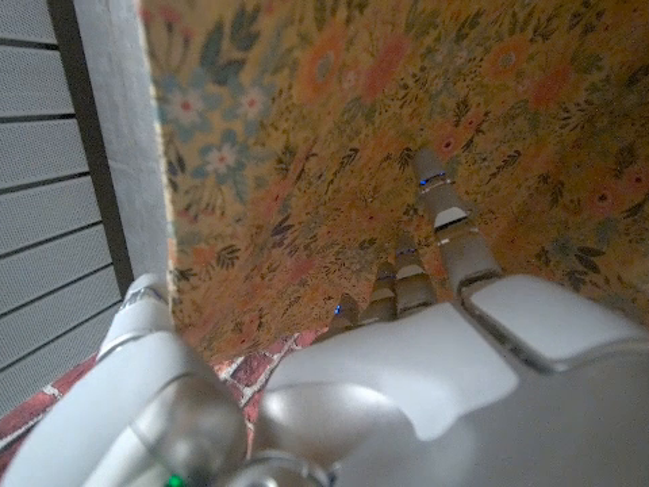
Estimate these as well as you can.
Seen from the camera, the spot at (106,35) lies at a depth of 39.1 inches.
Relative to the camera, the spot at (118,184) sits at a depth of 49.1 inches.
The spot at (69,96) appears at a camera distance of 41.7 inches.
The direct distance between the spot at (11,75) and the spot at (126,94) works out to 11.8 inches.
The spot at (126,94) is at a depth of 41.1 inches.
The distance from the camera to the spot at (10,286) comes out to 40.4 inches.
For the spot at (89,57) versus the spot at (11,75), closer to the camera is the spot at (11,75).
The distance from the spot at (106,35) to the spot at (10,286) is 33.8 inches.
